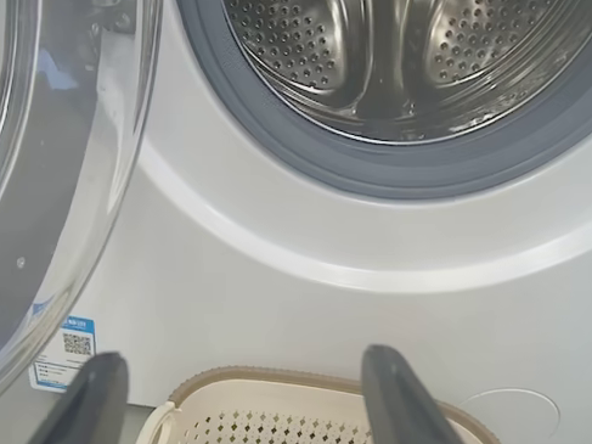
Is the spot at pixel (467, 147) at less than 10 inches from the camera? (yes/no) no
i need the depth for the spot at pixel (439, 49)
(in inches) 18 inches
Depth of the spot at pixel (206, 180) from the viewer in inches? 18 inches
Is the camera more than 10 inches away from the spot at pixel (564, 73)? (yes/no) yes
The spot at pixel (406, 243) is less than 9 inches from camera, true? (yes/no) no
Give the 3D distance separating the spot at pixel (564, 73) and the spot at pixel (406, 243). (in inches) 6 inches
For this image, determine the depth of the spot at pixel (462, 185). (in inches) 18 inches
